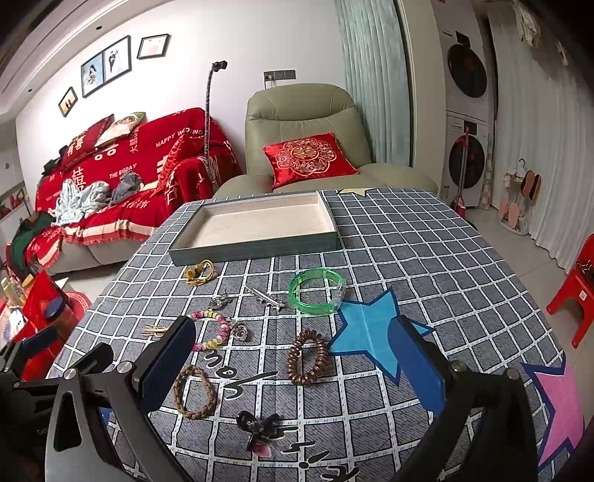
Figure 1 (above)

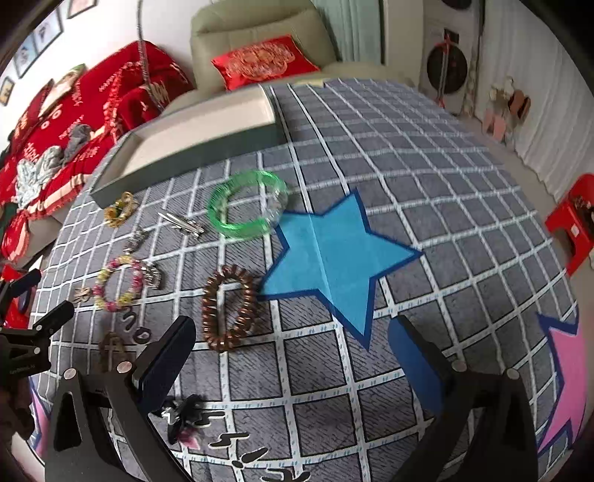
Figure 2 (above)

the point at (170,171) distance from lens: 24.9 centimetres
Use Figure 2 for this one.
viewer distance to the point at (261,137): 24.3 centimetres
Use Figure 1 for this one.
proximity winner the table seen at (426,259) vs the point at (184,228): the table seen at (426,259)
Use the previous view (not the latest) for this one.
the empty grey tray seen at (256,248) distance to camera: 36.2 centimetres
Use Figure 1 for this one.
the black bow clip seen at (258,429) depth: 14.4 centimetres
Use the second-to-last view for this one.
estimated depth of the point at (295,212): 50.8 centimetres
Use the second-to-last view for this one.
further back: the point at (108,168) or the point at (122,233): the point at (108,168)
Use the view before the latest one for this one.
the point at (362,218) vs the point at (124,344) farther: the point at (362,218)
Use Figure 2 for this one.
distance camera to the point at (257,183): 22.4 centimetres
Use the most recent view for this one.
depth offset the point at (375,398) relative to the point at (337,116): -18.3 centimetres
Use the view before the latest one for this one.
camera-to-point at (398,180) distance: 87.9 centimetres
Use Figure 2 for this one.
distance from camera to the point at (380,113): 29.5 centimetres
